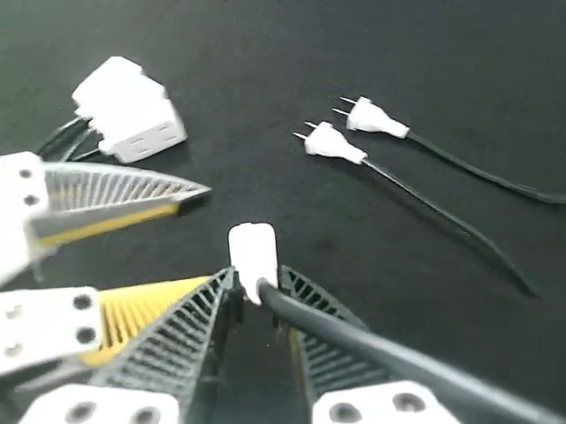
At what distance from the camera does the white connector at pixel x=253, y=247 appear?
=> Roughly 0.126 m.
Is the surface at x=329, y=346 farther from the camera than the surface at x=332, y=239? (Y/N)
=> N.
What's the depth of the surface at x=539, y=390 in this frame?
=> Roughly 0.203 m.
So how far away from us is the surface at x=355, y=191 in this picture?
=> Roughly 0.259 m.
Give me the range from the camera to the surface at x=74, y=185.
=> Roughly 0.163 m.
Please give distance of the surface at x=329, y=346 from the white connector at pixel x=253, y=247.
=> Roughly 0.045 m.
